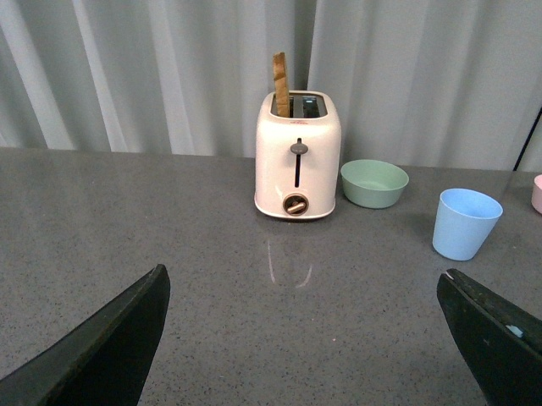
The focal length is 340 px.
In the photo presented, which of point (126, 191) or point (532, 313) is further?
point (126, 191)

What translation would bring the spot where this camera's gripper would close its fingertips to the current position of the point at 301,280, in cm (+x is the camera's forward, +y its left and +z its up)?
(34.2, -3.2, -7.4)

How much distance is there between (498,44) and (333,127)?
0.406 metres

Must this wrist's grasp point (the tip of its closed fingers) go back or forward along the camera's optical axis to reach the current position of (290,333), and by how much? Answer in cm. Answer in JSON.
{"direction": "forward", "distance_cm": 27.1}

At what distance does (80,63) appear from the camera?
0.699m

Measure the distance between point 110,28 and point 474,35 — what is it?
0.688 metres

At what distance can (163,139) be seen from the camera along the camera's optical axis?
0.789 meters

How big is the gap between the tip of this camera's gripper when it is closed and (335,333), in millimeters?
303

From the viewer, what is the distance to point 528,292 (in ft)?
1.419

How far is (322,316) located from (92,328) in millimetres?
351

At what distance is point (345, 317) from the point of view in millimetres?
393

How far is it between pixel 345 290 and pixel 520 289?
0.230m

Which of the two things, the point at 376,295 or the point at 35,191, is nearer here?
the point at 376,295

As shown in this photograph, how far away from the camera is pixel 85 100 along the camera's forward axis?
0.748m

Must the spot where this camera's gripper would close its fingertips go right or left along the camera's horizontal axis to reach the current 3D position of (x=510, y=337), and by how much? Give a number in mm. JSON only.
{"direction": "right", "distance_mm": 44}

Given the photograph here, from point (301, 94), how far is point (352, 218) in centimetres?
25.5

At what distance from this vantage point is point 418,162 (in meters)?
0.771

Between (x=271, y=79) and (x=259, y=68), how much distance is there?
0.100 feet

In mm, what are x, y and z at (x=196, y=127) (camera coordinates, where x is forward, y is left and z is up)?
(740, 162, 176)

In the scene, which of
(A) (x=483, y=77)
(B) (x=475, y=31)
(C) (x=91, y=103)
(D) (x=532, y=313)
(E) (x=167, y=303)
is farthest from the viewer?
(C) (x=91, y=103)

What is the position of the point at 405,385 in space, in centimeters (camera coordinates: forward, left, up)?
(32.4, -13.0, -17.2)

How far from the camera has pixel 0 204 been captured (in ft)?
1.971

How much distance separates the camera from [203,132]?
0.753 meters

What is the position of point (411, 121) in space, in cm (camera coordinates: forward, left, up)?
(70.4, -29.4, 18.1)

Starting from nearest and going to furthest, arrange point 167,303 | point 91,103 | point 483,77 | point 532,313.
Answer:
point 167,303, point 532,313, point 483,77, point 91,103

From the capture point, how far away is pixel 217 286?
1.419 feet

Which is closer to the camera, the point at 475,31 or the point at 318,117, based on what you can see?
the point at 318,117
